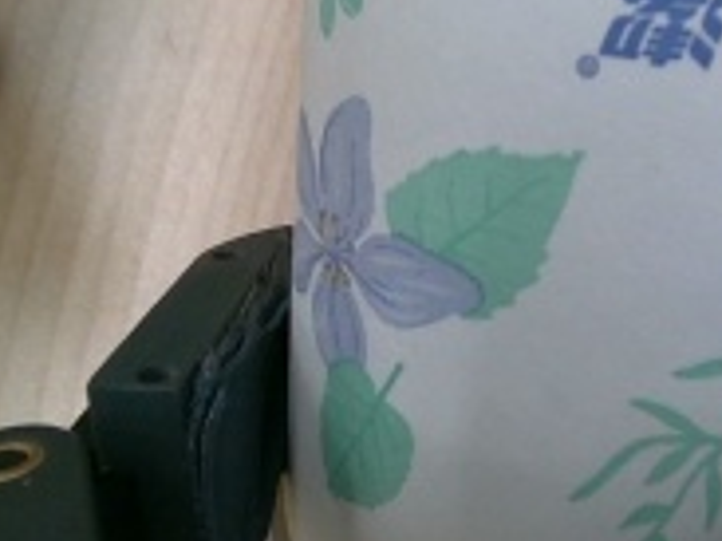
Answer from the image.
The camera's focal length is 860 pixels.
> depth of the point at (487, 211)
6.2 centimeters
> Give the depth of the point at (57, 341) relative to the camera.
17.3 centimeters
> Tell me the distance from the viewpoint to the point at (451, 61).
6.0 centimeters
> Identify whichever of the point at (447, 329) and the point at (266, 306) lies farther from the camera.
the point at (266, 306)
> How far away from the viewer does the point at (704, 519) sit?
6.7 centimeters
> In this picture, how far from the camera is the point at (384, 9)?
6.3 centimeters
